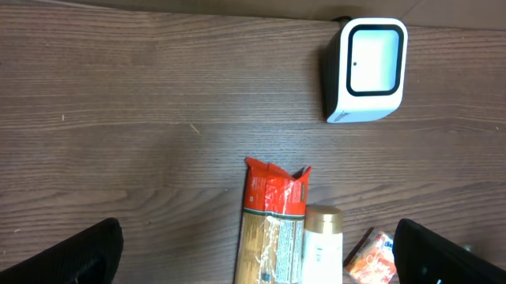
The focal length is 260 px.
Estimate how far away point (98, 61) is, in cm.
35.4
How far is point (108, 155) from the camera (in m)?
0.341
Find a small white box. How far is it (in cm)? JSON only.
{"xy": [364, 60], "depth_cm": 31.5}
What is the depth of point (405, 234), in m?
0.082
